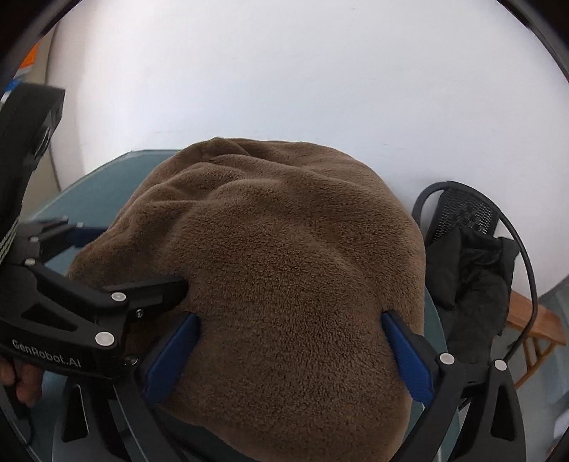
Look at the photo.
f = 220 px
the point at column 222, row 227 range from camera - 11.0 cm
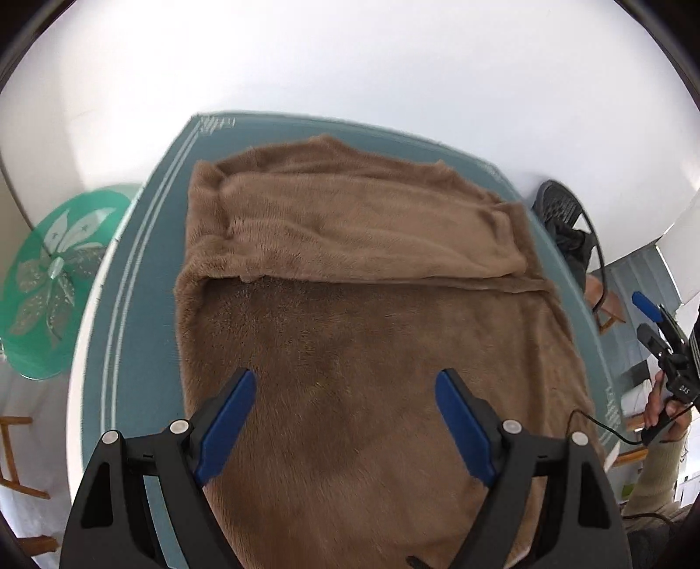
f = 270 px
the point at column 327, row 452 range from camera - 17.0 cm
